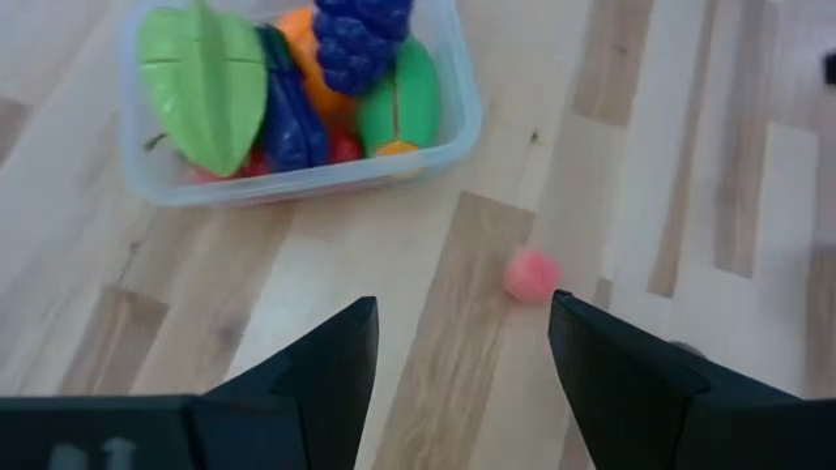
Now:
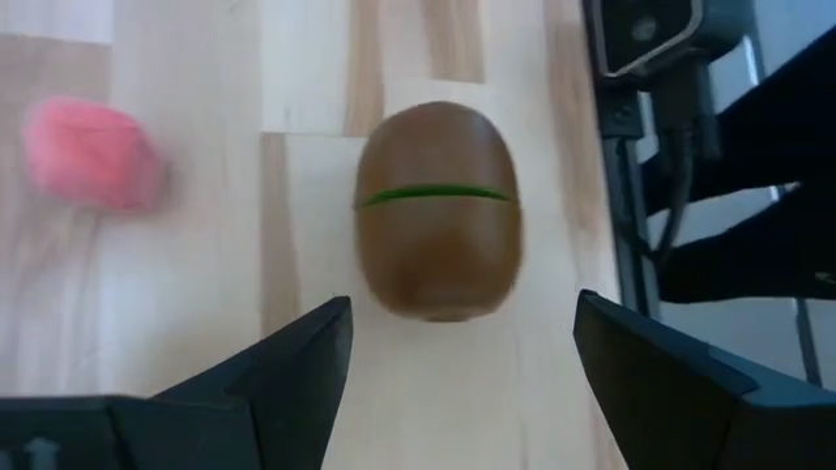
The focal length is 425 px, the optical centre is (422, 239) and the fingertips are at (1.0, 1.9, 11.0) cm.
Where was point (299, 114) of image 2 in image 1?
[623, 272]
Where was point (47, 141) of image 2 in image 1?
[524, 268]
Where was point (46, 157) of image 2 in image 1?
[522, 275]
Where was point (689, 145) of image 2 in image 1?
out of view
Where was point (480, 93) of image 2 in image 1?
[746, 284]
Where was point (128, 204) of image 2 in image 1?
[538, 303]
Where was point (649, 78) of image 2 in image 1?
out of view
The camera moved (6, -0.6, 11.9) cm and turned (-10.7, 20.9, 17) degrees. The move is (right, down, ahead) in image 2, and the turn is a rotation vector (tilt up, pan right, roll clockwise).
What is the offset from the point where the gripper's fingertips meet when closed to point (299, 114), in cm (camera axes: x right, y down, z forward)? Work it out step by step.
Match in image 1: (623, 272)
Lens distortion: small
With the camera's turn undone = (623, 272) rotated by (10.7, -20.9, -17) degrees = (447, 160)
Parallax in x = 447 − 299 = 148 px
Pixels from centre = 447 − 422 = 25 px
Depth = (focal length × move right − pixels from centre × move ahead) / parallax = (425 × 6 − 25 × 11.9) / 148 = (2550 − 297.5) / 148 = 2252.5 / 148 = 15.2 cm
Right of the camera = (x − centre x) × depth / focal length = (299 − 422) × 15.2 / 425 = -4.4 cm
Down from the camera = (y − centre y) × depth / focal length = (114 − 239) × 15.2 / 425 = -4.5 cm
Offset = (right, down, depth) − fingertips = (-4.4, -4.5, 15.2) − (1.0, 1.9, 11.0) = (-5.4, -6.4, 4.2) cm
If I closed now, would that point be between the fingertips? no
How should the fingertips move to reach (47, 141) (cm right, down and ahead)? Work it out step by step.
Match in image 1: (524, 268)
Lens distortion: small
With the camera's turn undone = (524, 268) rotated by (10.7, -20.9, -17) degrees = (361, 181)
Parallax in x = 361 − 47 = 314 px
Pixels from centre = 361 − 422 = -61 px
Depth = (focal length × move right − pixels from centre × move ahead) / parallax = (425 × 6 − (-61) × 11.9) / 314 = (2550 − (-725.9)) / 314 = 3275.9 / 314 = 10.4 cm
Right of the camera = (x − centre x) × depth / focal length = (47 − 422) × 10.4 / 425 = -9.2 cm
Down from the camera = (y − centre y) × depth / focal length = (141 − 239) × 10.4 / 425 = -2.4 cm
Offset = (right, down, depth) − fingertips = (-9.2, -2.4, 10.4) − (1.0, 1.9, 11.0) = (-10.2, -4.3, -0.6) cm
If I closed now, would that point be between the fingertips? no
